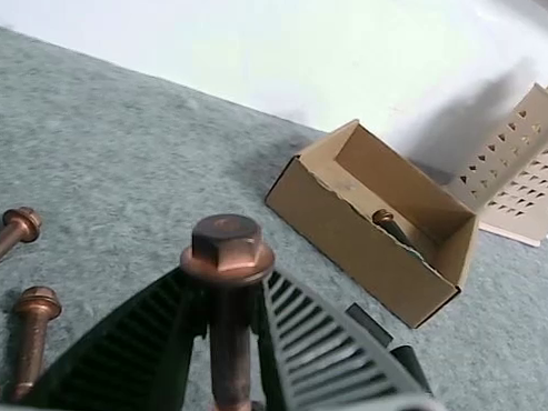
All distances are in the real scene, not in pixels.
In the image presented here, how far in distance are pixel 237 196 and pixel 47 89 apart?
0.536 feet

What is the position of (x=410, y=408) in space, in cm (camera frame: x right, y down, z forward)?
(2.0, 3.0, 7.6)

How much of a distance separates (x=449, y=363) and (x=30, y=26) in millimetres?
420

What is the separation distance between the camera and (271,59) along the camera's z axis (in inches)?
19.24

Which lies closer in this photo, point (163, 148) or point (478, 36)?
point (163, 148)

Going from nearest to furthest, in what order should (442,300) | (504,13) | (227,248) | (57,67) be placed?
1. (227,248)
2. (442,300)
3. (57,67)
4. (504,13)

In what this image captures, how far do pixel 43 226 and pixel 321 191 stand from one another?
0.193m

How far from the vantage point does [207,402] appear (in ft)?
0.815

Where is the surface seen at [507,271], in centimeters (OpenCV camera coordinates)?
(24.6, 7.0, 55.1)

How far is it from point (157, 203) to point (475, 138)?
18.62 inches

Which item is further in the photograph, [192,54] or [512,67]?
[512,67]

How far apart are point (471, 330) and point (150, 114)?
1.045 feet

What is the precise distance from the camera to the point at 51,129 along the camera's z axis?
336 mm

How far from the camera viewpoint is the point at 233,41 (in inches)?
18.23

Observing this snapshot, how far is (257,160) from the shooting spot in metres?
0.450

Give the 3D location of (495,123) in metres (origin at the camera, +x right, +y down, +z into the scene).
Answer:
(0.278, -0.103, 0.648)

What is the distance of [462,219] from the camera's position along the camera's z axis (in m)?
0.492

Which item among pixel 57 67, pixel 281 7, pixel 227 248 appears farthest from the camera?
pixel 281 7

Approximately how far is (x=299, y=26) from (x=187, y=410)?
0.360 metres

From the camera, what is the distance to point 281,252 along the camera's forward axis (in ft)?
1.209

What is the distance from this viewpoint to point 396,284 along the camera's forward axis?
0.374 metres

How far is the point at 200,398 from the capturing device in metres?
0.248
